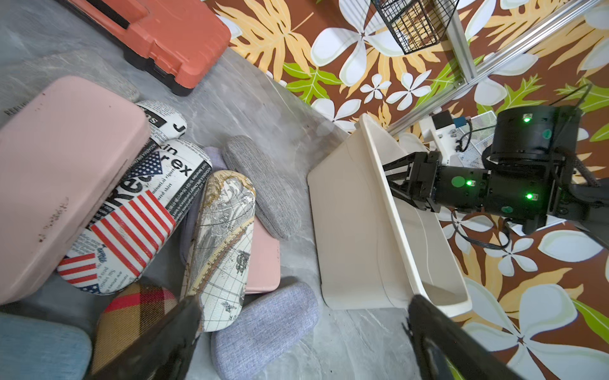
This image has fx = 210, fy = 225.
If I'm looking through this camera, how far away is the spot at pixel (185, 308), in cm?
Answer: 8.5 centimetres
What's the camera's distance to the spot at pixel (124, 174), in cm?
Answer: 20.9 centimetres
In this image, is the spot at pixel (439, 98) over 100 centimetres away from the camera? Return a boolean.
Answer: false
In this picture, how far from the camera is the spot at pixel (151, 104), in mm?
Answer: 265 millimetres
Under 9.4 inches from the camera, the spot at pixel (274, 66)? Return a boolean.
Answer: false
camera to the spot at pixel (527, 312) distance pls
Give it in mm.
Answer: 486 millimetres
